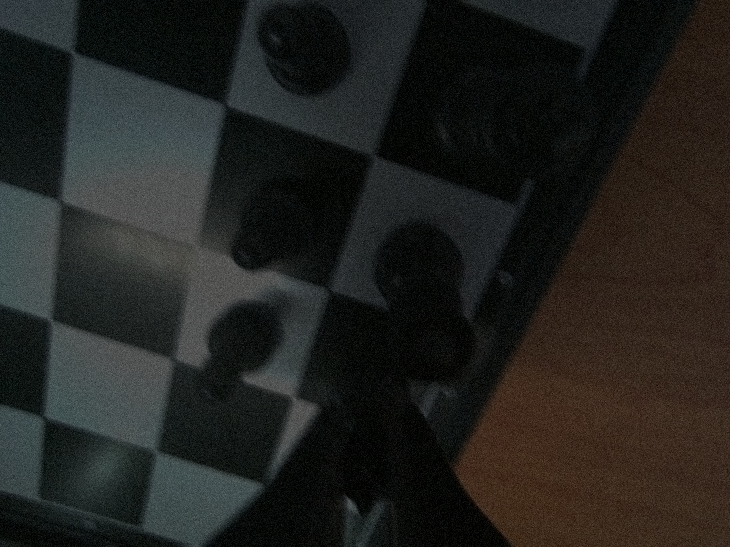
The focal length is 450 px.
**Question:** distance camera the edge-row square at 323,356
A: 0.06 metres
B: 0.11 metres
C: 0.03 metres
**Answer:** B

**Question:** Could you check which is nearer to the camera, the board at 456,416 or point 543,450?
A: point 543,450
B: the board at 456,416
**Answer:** B

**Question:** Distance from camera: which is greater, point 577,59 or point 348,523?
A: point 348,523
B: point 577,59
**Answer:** A

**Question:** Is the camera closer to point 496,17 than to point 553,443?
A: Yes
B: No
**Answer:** A

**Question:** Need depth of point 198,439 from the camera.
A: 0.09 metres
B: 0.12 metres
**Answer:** B

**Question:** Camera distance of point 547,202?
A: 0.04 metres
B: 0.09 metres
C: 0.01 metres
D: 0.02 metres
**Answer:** B

